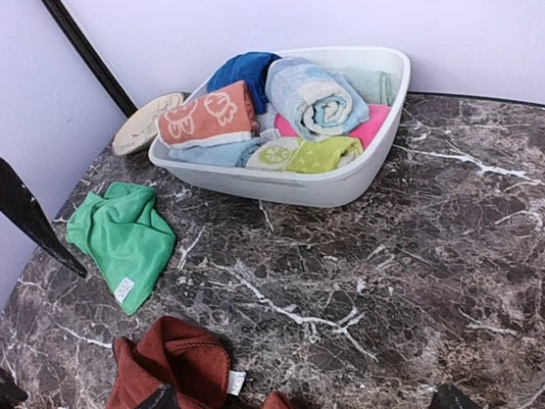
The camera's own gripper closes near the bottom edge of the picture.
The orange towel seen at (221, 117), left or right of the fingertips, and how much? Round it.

About 0.11 m left.

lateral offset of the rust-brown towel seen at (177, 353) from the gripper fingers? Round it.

0.13 m left, approximately.

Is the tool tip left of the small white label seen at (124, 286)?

no

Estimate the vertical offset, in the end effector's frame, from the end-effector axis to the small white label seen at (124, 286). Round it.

Go 0.16 m down.

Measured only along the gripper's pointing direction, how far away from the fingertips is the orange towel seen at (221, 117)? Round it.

0.36 m along the approach axis.

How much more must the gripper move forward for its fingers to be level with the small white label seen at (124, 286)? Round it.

About 0.29 m along the axis.

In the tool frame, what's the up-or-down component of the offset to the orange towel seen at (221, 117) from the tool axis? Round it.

A correction of 0.05 m up.

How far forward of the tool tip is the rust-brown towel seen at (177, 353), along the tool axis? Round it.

Around 0.17 m to go.

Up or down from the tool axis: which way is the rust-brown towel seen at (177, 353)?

It's down in the gripper's frame.

